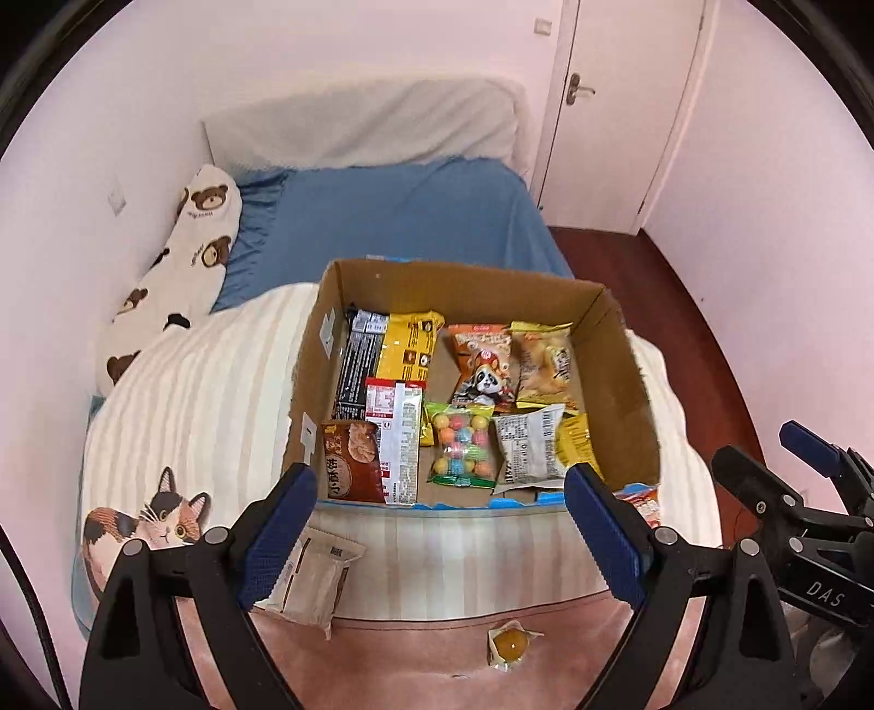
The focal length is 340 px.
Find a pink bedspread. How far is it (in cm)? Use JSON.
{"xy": [417, 649], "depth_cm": 25.8}
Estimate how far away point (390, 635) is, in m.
0.26
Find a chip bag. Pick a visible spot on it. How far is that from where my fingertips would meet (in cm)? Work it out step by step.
Where the fingertips would meet: pixel (437, 457), depth ~ 13.1 cm
Chip bag: pixel (484, 348), depth ~ 38.2 cm
Ahead = object depth - fingertip depth = 38.2 - 13.1 = 25.1 cm
Right of the fingertips ~ 5.3 cm
Down from the fingertips ~ -5.9 cm
Distance = sqrt(ahead**2 + right**2 + down**2) = sqrt(25.1**2 + 5.3**2 + (-5.9)**2) = 26.3 cm
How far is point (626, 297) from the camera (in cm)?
159.0
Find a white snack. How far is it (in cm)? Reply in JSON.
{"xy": [526, 437], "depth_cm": 32.7}
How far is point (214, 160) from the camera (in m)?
1.12
